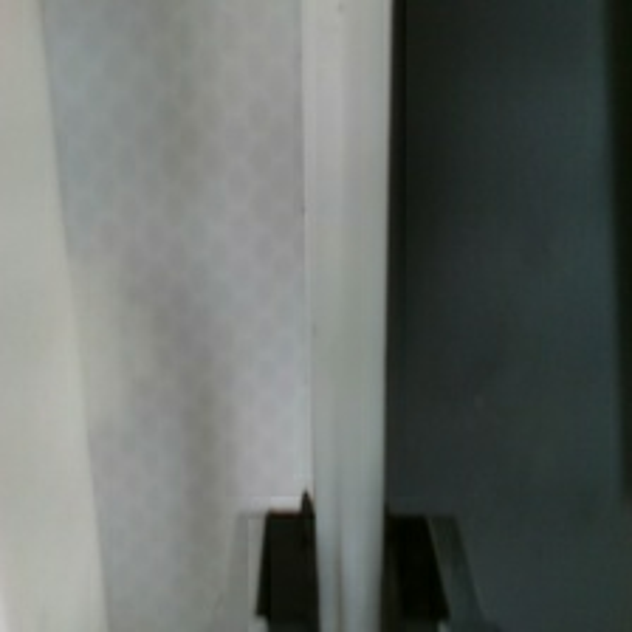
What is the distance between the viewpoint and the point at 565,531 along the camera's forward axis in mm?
144

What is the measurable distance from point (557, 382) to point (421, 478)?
44 mm

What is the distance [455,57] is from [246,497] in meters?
0.091

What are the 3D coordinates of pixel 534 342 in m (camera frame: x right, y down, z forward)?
(0.063, 0.005, 0.133)

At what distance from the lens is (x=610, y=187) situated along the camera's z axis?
0.414ft

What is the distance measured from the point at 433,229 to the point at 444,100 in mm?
20

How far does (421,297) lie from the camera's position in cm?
12.8

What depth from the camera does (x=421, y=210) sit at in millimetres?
124

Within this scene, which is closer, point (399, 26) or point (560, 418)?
point (399, 26)

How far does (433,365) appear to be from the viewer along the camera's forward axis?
0.432 ft

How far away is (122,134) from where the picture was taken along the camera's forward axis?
0.383ft

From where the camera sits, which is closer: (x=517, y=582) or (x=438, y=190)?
(x=438, y=190)

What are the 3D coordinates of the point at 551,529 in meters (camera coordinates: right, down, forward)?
(0.074, 0.039, 0.144)

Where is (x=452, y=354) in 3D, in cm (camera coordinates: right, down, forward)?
(3.9, 0.7, 13.2)

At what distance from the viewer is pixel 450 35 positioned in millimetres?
117

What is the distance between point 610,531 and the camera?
5.71 inches

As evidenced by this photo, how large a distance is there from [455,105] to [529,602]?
0.095m

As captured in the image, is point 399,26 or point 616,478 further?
point 616,478

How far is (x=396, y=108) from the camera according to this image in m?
0.118

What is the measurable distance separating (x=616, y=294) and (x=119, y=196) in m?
0.142
